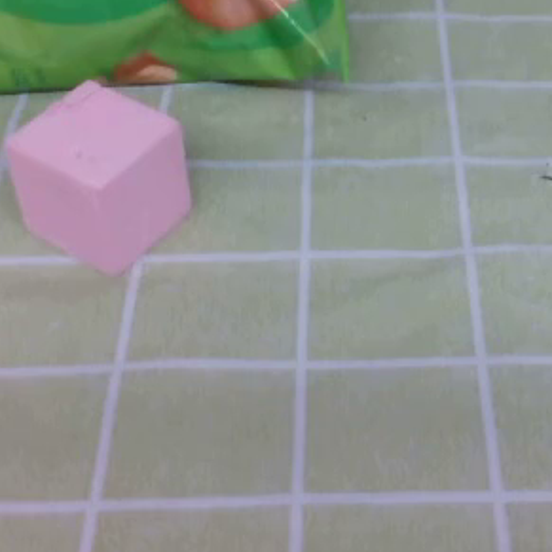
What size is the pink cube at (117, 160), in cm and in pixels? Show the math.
Actual size ~ 5.4 cm
Edges: (35, 232), (168, 117)
Size in pixels = sqrt((168 - 35)**2 + (232 - 117)**2) = 176 px
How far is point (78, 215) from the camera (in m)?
0.33
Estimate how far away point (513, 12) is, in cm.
43.9
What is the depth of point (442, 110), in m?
0.39
